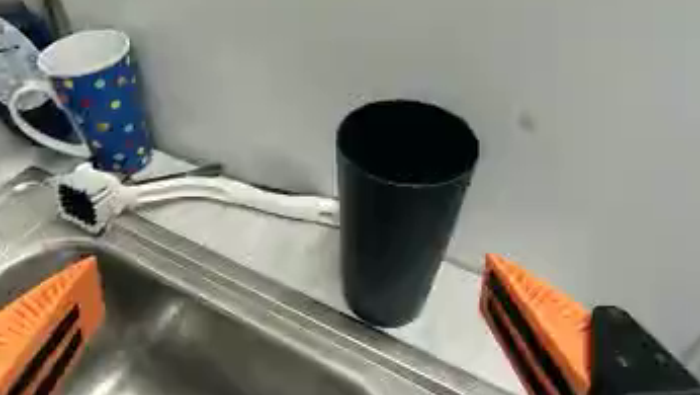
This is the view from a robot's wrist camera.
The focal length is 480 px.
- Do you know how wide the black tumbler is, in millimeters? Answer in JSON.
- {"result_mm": 76}
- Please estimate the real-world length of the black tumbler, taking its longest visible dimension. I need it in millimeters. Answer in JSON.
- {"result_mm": 174}
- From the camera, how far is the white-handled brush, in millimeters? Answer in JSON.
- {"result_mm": 457}
